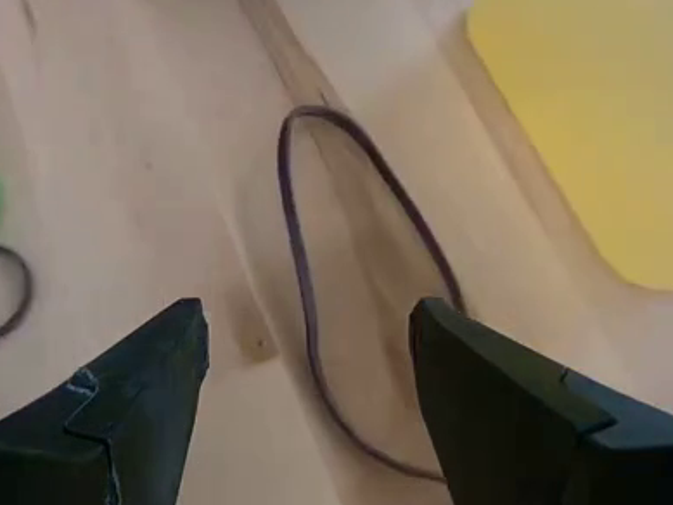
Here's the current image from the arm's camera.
Could you estimate how far the yellow basket at (613,116) is from the camera? Use a full sentence.
The depth of the yellow basket at (613,116) is 14.7 centimeters.
Is pixel (666,376) less than 10 centimeters away from where the picture was taken?
No.
Would you say pixel (153,196) is behind pixel (511,343), depth-wise, from the camera's view?
Yes.
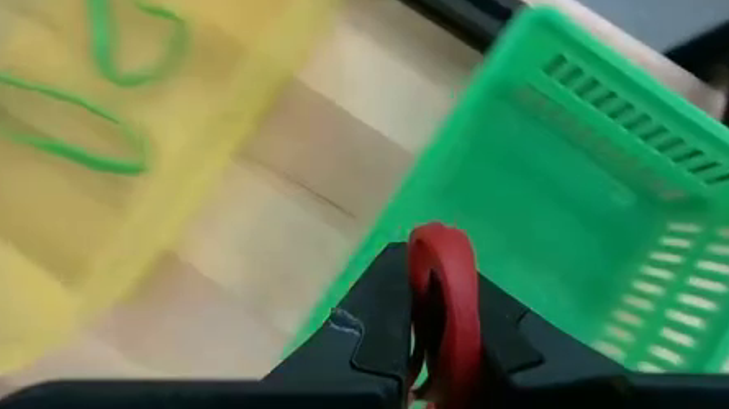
Could you estimate how far the green basket at (605,200) is from the camera? Use a full sentence.
The depth of the green basket at (605,200) is 21.7 centimeters.
Is pixel (153,193) less than 8.9 centimeters away from where the picture was taken?
No.
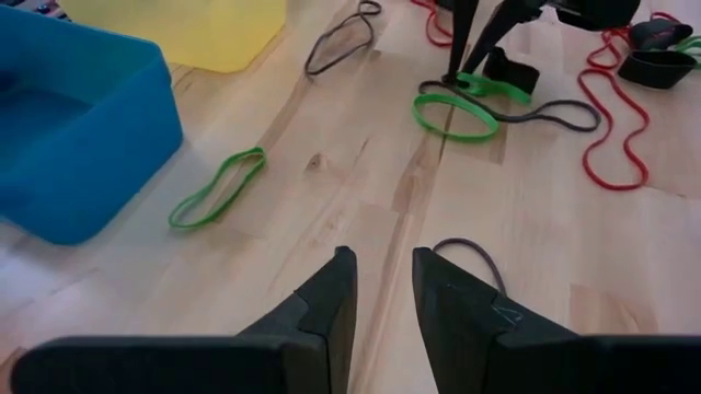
Could you estimate how far pixel (569,134) is from the camera? Use a full sentence.
The depth of pixel (569,134) is 27.2 centimeters.
Is pixel (381,92) less than 50 centimeters away from where the picture was taken?
Yes.
